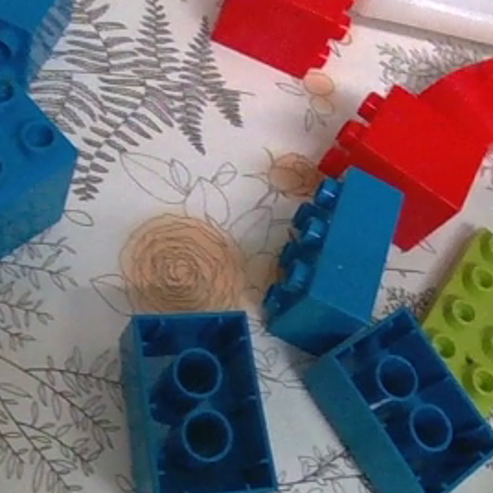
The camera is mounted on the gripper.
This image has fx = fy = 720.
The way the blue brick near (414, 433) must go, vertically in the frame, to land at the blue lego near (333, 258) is up.
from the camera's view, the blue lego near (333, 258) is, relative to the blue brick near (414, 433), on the left.
